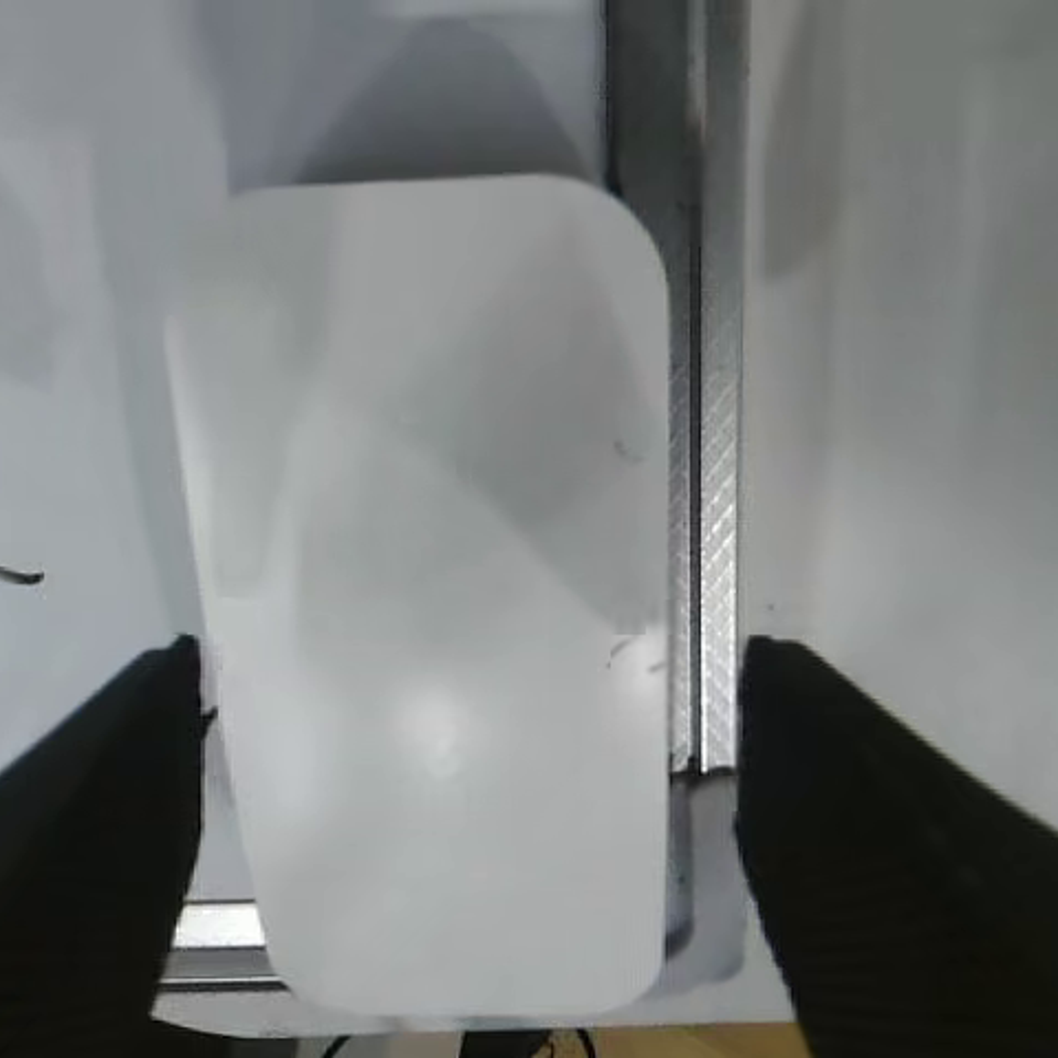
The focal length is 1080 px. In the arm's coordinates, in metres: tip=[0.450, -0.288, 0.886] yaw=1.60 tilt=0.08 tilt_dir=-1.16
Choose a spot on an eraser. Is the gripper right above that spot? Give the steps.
Eraser: at (435, 598)
Where the gripper would land: (471, 623)
Offset right in the picture ≈ -0.005 m
Offset up in the picture ≈ 0.003 m
Picture right, in the arm's axes = (cos(yaw), sin(yaw)) = (cos(1.60), sin(1.60)) = (-0.029, 1.000)
Picture up, in the arm's axes = (-sin(yaw), cos(yaw)) = (-1.000, -0.029)
Move = offset right · picture right + offset up · picture up = -0.005 · (-0.029, 1.000) + 0.003 · (-1.000, -0.029) = (-0.003, -0.005) m
New position = tip + move = (0.450, -0.288) + (-0.003, -0.005) = (0.447, -0.293) m
Distance to move = √((-0.003)² + (-0.005)²) = 0.006 m
Lined up (within 0.02 m)? 0.006 < 0.02, so yes
